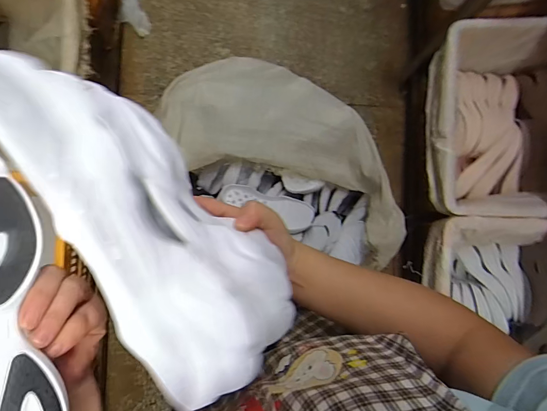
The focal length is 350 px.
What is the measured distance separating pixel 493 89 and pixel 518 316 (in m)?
0.63

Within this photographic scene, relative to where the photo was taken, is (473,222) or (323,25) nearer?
(473,222)

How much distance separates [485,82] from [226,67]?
75.1 centimetres

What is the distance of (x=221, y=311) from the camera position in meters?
0.21

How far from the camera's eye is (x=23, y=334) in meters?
0.24

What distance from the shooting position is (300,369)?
1.002 feet

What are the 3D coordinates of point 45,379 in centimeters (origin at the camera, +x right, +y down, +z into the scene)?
(-15.0, 11.4, 23.4)

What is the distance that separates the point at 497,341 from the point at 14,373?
0.37 meters

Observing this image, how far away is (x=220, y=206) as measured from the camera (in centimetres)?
35.9

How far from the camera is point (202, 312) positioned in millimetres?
211

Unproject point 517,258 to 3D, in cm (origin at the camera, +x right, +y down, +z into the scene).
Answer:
(65.1, 14.1, 93.5)

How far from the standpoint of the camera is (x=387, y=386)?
0.23m

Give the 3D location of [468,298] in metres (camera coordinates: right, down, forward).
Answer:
(0.548, 0.261, 0.987)

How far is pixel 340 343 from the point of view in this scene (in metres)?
0.32

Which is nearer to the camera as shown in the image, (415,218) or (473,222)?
(473,222)

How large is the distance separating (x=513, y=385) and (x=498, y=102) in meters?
0.95

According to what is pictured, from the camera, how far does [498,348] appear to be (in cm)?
30.2

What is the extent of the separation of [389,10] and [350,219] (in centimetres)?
84.3

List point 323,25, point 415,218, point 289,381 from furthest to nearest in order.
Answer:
point 323,25 → point 415,218 → point 289,381

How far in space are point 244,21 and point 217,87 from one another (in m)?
0.46

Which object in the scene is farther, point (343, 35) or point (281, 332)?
point (343, 35)

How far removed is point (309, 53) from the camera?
134.1 cm

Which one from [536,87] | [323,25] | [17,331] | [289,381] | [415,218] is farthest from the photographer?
[323,25]
